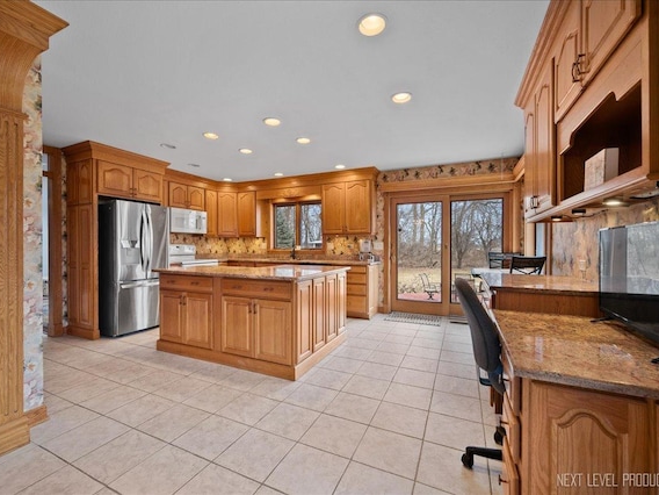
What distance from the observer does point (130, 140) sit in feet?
12.0

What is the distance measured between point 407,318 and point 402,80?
3603 millimetres

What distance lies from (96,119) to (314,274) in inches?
108

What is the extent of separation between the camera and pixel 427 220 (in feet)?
17.3

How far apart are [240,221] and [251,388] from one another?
4193mm

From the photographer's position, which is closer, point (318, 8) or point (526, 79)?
point (318, 8)

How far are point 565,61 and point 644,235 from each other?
3.29ft

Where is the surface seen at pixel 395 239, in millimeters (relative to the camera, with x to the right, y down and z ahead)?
(1154, -134, 5433)

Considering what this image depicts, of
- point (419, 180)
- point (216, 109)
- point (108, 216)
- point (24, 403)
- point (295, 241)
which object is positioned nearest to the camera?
point (24, 403)

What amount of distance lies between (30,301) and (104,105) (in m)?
1.86

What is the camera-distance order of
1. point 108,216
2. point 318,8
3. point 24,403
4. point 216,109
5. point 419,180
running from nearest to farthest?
1. point 318,8
2. point 24,403
3. point 216,109
4. point 108,216
5. point 419,180

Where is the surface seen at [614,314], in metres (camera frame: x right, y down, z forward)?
(1.37, 0.32, 1.51)

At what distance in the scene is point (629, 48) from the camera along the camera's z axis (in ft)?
3.64

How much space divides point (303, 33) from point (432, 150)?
2.84 m

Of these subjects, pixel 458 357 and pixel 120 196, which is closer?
pixel 458 357

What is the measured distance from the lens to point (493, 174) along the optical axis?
462cm

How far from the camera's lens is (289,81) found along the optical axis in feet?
7.84

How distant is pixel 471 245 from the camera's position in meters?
5.03

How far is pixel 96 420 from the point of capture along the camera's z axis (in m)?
2.05

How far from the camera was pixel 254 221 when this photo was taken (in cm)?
608

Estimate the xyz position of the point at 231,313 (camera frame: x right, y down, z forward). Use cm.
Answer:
(-97, 65, 299)

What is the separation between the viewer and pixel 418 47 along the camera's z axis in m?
2.00

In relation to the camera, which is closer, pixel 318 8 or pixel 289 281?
pixel 318 8
